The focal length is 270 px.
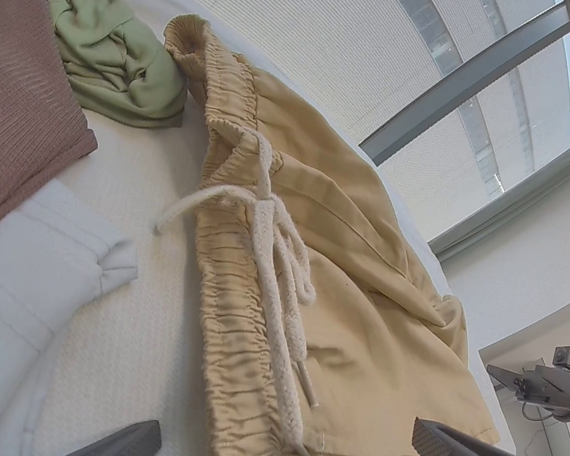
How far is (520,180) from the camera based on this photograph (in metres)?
1.539

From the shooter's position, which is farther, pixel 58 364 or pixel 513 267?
pixel 513 267

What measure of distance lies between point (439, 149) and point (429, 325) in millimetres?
1506

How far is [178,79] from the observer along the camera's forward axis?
167mm

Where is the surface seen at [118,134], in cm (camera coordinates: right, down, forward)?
(-9.0, -5.5, 13.5)

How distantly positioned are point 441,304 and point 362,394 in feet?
0.843

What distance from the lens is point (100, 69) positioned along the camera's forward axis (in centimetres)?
12.8

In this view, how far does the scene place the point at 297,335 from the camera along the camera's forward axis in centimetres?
10.7

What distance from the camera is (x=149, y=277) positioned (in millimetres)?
98

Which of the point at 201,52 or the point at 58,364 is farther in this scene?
the point at 201,52

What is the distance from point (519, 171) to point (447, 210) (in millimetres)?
601

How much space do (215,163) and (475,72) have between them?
1.516m

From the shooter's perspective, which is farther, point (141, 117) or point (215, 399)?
point (141, 117)

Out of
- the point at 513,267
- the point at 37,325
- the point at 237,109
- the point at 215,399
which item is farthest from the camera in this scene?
the point at 513,267

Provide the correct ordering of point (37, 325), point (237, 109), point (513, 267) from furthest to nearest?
point (513, 267) > point (237, 109) > point (37, 325)

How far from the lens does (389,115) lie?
137.5cm

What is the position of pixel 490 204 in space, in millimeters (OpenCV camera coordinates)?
(1384, -226, 1608)

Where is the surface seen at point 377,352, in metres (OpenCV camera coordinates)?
(0.071, 0.091, 0.183)

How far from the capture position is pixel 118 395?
0.206 feet

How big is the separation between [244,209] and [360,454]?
133 mm

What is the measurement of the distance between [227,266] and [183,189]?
0.057 m

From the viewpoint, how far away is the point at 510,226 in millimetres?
1603

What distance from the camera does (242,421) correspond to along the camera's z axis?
72 millimetres
